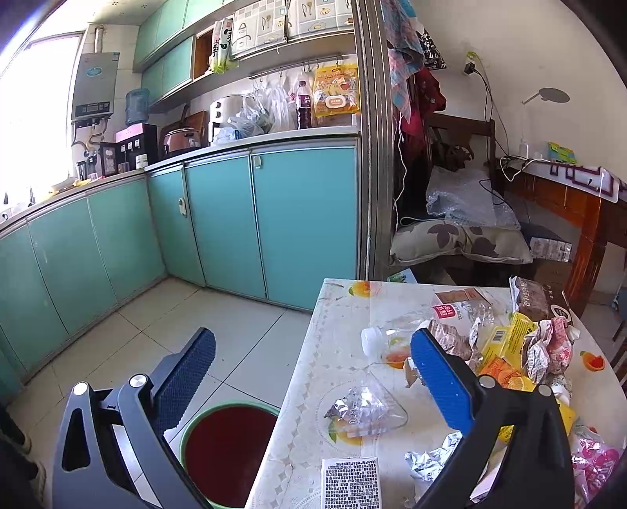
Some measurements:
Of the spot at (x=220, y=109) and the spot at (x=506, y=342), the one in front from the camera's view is the spot at (x=506, y=342).
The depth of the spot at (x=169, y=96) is 46 inches.
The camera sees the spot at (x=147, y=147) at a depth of 48 inches.
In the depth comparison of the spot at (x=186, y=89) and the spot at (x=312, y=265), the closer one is the spot at (x=312, y=265).
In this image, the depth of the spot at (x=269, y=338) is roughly 37 inches.
